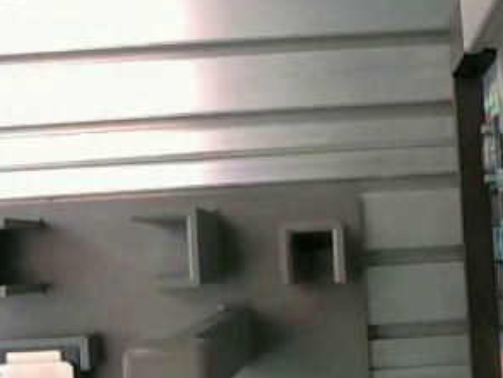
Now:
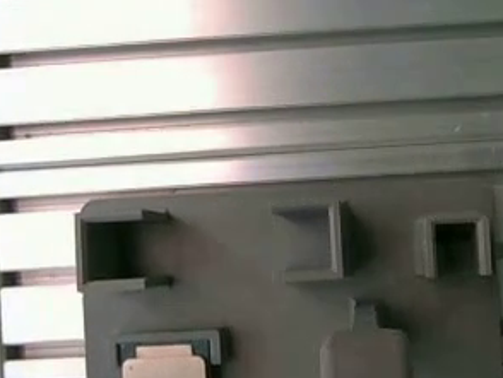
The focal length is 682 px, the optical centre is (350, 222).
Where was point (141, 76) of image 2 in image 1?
[18, 85]
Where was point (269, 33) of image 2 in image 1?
[147, 43]
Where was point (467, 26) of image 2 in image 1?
[340, 38]
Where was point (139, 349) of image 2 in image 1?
[9, 356]
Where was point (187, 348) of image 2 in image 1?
[56, 354]
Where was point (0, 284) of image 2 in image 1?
out of view
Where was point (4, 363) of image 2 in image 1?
out of view
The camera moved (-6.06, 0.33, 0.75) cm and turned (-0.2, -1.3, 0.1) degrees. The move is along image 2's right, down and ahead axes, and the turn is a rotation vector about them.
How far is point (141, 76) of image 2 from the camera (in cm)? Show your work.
Same point in image 1: (18, 85)
Lens distortion: small
With the camera's turn undone = (18, 85) rotated by (0.2, 1.3, -0.1) degrees = (36, 85)
Parallax in x = 36 − 141 = -105 px
Pixels from centre = 36 − 350 = -314 px
Depth = (focal length × move right − pixels from centre × move ahead) / parallax = (682 × (-6.06) − (-314) × 0.75) / (-105) = (-4132.92 − (-235.5)) / (-105) = -3897.42 / (-105) = 37.1 cm
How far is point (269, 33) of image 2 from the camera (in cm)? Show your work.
Same point in image 1: (147, 43)
Lens distortion: small
With the camera's turn undone = (147, 43) rotated by (0.2, 1.3, -0.1) degrees = (163, 42)
Parallax in x = 163 − 269 = -106 px
Pixels from centre = 163 − 350 = -187 px
Depth = (focal length × move right − pixels from centre × move ahead) / parallax = (682 × (-6.06) − (-187) × 0.75) / (-106) = (-4132.92 − (-140.25)) / (-106) = -3992.67 / (-106) = 37.7 cm
